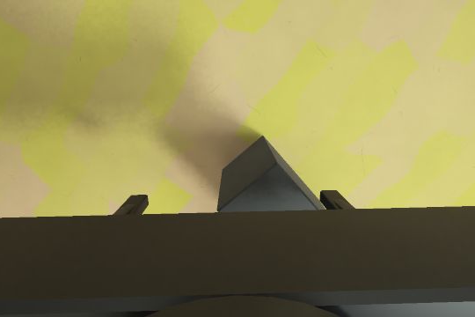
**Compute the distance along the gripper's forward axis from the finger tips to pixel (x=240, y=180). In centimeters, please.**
1.3 centimeters

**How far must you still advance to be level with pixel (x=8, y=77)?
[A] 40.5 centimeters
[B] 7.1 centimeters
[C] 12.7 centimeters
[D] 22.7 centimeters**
B

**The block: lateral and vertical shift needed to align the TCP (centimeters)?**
1.8 centimeters right and 1.2 centimeters up

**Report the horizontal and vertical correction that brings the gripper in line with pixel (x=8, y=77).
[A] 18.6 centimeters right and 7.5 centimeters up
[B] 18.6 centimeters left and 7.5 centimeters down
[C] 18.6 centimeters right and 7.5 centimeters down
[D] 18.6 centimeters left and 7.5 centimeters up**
D

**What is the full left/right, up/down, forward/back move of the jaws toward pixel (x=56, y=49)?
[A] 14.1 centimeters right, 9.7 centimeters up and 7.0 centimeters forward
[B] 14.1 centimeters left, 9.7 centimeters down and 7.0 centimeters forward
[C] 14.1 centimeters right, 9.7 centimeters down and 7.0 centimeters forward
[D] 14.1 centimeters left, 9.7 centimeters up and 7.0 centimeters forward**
D

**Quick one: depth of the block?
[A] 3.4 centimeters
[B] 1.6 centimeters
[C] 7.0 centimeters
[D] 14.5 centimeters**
D

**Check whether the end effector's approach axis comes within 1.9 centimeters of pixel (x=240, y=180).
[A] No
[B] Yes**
B

